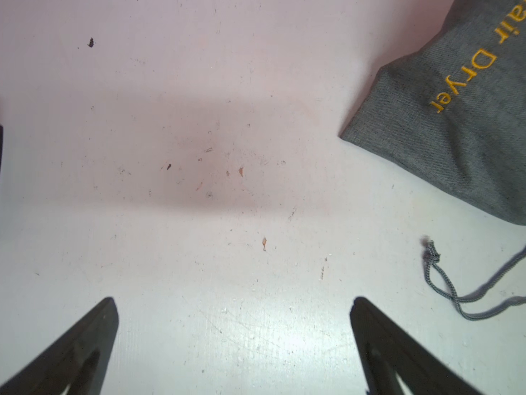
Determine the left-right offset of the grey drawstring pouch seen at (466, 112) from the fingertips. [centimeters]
right: 18.1 cm
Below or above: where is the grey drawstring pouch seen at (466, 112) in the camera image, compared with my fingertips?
above
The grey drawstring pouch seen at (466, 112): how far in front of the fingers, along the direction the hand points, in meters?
0.124 m
